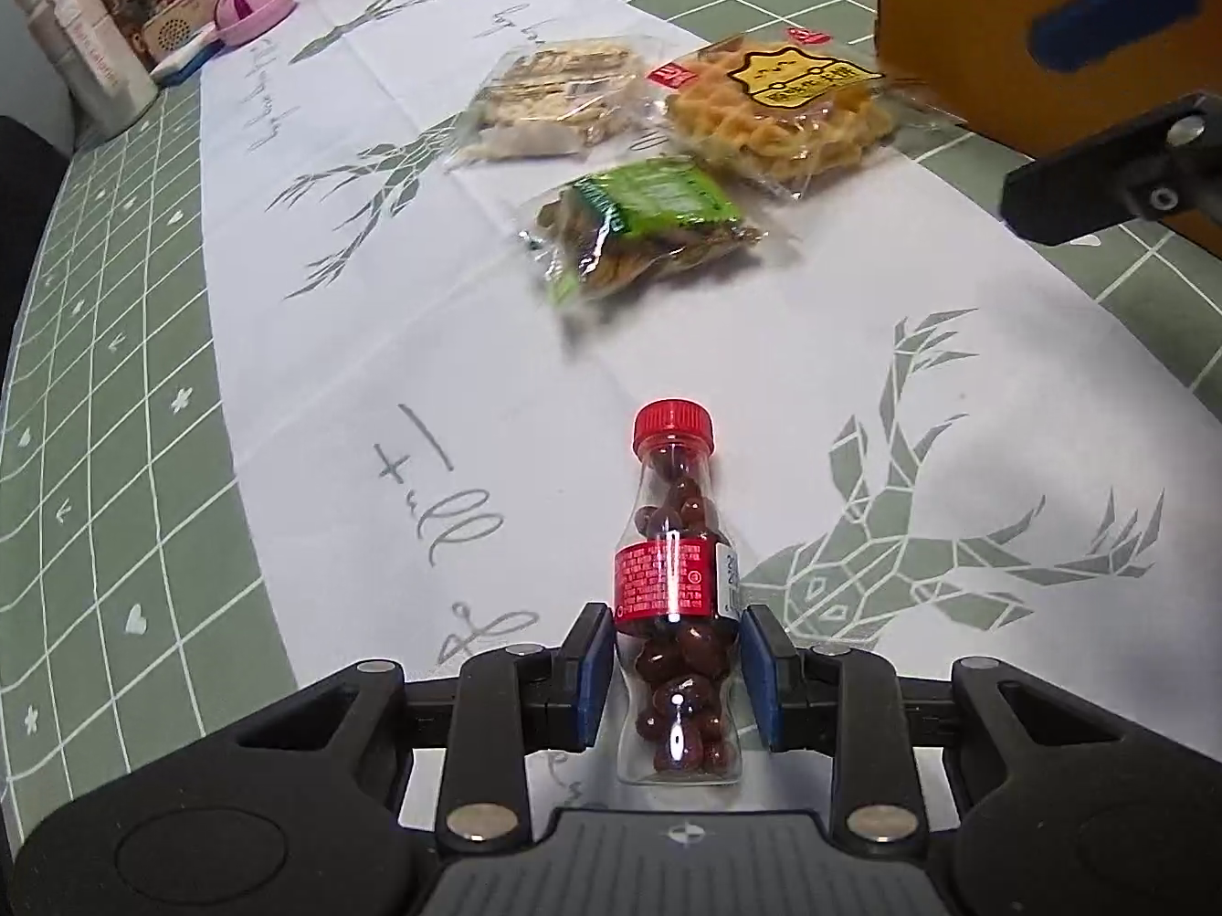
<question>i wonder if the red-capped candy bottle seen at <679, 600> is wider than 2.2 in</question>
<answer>No</answer>
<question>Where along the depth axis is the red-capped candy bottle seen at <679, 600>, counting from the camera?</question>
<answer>14 cm</answer>
